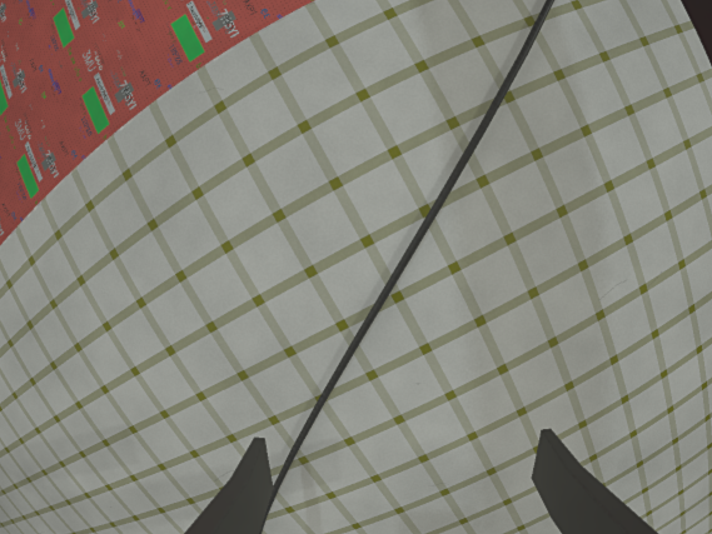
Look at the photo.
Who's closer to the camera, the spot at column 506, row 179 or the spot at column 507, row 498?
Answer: the spot at column 506, row 179
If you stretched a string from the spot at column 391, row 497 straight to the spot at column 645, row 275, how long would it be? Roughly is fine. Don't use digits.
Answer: six inches
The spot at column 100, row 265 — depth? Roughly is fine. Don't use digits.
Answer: seven inches
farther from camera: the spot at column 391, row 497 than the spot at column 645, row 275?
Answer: yes
